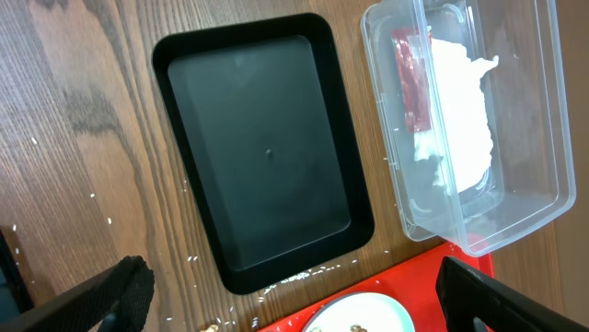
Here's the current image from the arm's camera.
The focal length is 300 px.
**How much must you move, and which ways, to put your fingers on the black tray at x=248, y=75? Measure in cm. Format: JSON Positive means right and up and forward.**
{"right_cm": -5.2, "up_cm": 1.6, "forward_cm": 28.1}

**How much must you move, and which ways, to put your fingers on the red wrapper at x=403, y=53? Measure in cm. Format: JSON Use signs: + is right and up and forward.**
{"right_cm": 14.1, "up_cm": 3.4, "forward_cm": 34.1}

